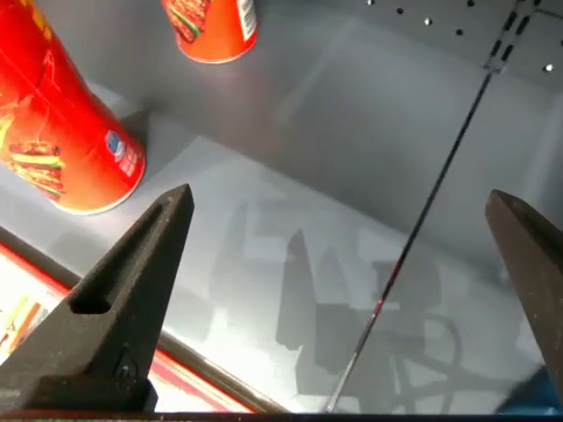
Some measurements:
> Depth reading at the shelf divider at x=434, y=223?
9.6 inches
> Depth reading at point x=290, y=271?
9.5 inches
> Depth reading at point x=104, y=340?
2.8 inches
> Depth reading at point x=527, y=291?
3.6 inches
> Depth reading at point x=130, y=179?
10.1 inches
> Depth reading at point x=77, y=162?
8.5 inches
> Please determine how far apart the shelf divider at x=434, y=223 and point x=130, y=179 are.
7.9 inches
